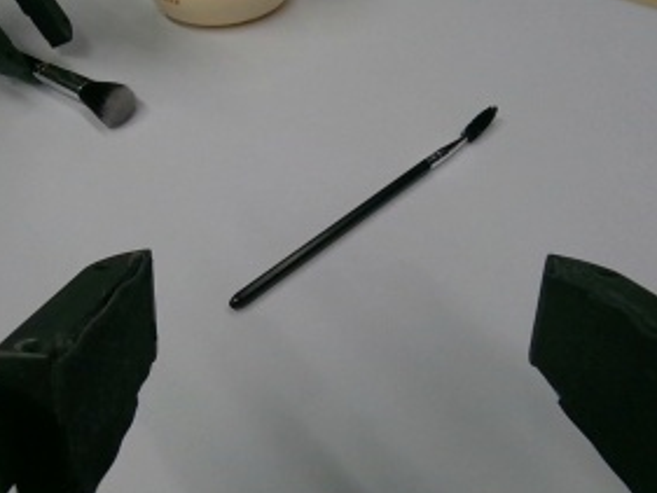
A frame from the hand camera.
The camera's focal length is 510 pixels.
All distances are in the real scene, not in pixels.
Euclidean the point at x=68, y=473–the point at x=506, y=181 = 215 mm
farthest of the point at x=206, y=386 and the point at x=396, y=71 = the point at x=396, y=71
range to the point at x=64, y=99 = 289 mm
